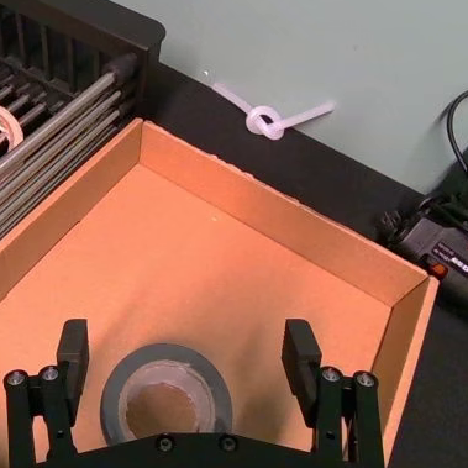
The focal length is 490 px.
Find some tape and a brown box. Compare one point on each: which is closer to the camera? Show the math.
Tape: at (195, 403), depth ~ 23.3 cm
Brown box: at (162, 243), depth ~ 30.1 cm
Depths: 23.3 < 30.1
Answer: tape
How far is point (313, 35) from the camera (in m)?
0.324
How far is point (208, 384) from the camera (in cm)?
22.3
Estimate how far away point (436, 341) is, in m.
0.277
